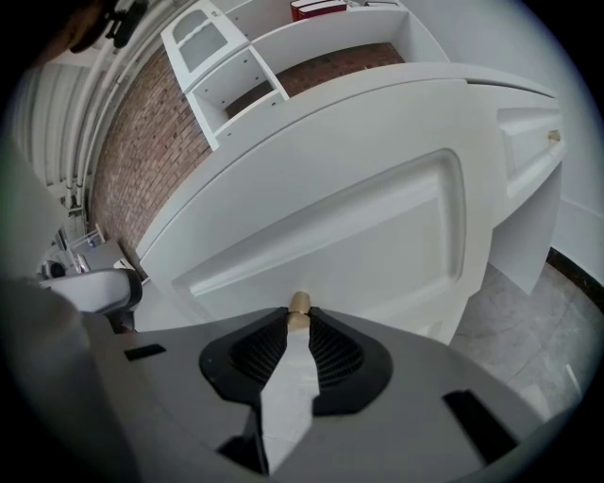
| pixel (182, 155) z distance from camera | 0.687 metres. |
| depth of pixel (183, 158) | 0.698 metres. |
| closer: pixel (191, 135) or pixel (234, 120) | Pixel (234, 120). |
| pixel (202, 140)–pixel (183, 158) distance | 0.194 metres. |
